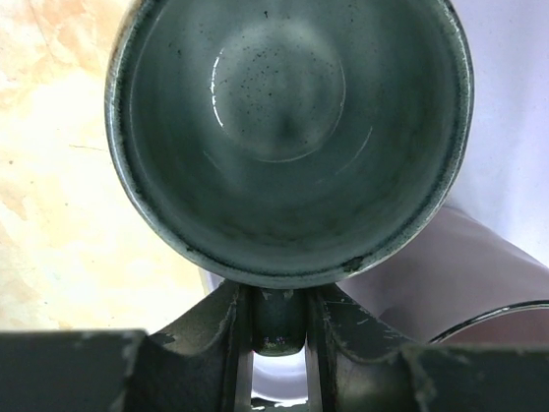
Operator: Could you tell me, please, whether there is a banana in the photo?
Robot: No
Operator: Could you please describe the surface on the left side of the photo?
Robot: Cream and tan, with a mottled pattern
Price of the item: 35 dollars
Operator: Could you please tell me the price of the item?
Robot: 35 dollars
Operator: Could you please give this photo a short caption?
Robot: Gripper at a dark grey-green cup
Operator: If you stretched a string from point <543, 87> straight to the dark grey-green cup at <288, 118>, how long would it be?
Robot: It comes to 12.8 cm.
